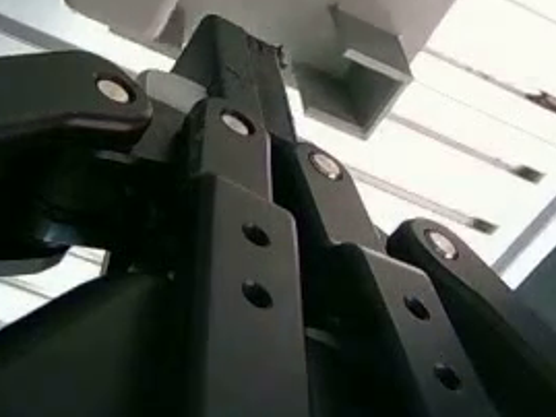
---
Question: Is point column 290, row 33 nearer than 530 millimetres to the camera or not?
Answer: yes

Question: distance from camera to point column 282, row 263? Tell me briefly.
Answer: 92 millimetres.

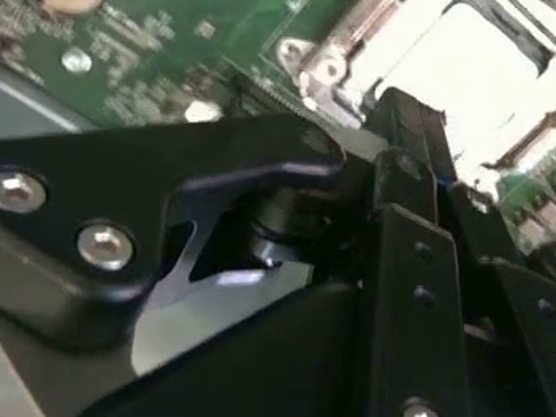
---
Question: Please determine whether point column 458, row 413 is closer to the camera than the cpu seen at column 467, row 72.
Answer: yes

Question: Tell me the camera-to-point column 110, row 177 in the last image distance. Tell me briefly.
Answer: The camera is 85 millimetres from point column 110, row 177 in the last image.

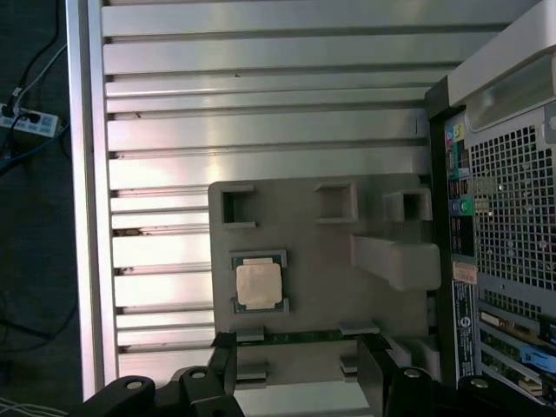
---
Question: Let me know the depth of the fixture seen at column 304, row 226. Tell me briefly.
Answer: Close to 347 millimetres.

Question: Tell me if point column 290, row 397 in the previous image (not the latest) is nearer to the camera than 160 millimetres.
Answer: yes

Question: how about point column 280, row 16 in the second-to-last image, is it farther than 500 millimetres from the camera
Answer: no

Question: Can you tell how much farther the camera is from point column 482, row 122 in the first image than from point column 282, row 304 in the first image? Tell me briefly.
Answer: Depth difference is 339 millimetres.

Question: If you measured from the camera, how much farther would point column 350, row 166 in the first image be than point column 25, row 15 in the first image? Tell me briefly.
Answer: By about 68 millimetres.

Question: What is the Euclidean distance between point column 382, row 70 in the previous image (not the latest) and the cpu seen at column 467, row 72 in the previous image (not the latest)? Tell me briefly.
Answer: That's roughly 29 millimetres.

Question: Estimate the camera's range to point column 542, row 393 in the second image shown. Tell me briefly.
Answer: Somewhere near 75 millimetres.

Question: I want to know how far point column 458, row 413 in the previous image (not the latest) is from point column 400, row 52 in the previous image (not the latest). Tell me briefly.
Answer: That's roughly 150 millimetres.

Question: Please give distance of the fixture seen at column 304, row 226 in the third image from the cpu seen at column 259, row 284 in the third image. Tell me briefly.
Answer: Best guess: 73 millimetres.

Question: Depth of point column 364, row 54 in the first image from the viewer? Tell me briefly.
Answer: The depth is 346 millimetres.

